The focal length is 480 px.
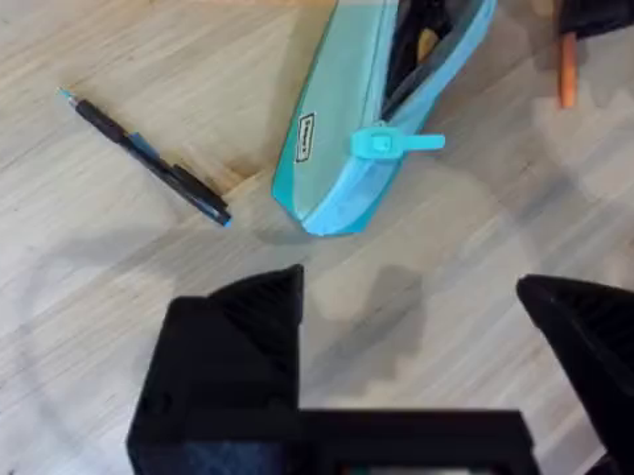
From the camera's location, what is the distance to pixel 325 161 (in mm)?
302

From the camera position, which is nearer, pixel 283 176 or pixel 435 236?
pixel 283 176

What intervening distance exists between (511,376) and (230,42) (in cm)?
34.7

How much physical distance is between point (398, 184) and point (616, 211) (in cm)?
21.0

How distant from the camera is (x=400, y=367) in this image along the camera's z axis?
0.375m

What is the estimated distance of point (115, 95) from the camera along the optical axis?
0.339 m

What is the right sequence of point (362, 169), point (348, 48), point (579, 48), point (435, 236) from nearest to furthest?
point (362, 169) → point (348, 48) → point (435, 236) → point (579, 48)

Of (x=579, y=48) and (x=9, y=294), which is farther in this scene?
(x=579, y=48)

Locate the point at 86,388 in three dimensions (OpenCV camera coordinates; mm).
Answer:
(-155, 102, 318)

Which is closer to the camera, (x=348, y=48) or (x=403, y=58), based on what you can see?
(x=348, y=48)

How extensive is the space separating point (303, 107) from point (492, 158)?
0.176 meters

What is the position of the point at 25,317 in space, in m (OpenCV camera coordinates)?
(-0.192, 0.053, 0.312)

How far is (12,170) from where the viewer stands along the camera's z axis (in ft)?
1.042

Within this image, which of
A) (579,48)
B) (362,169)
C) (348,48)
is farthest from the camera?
(579,48)

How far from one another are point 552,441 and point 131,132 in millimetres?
414

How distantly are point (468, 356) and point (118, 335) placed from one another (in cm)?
26.8

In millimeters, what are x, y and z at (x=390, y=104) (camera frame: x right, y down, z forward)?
(46, -83, 303)

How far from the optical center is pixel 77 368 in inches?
12.49

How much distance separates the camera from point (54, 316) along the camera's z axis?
0.317m

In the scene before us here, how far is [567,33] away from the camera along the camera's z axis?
432 mm

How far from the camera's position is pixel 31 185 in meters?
0.320

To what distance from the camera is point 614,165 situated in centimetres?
44.3

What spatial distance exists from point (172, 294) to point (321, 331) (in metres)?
0.113
